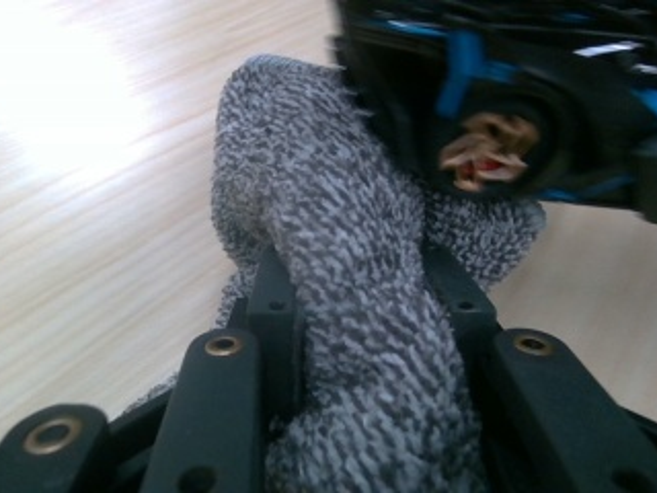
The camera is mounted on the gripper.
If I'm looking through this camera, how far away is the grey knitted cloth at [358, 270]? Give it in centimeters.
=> 7.5 cm.
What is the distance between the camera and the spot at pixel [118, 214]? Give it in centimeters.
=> 18.5 cm.
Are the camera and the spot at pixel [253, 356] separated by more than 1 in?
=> Yes.
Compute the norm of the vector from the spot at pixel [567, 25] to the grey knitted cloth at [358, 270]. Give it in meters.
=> 0.067 m.
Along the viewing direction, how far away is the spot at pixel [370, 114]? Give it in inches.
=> 3.5 in.
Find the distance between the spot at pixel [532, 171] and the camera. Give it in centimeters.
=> 9.4 cm.
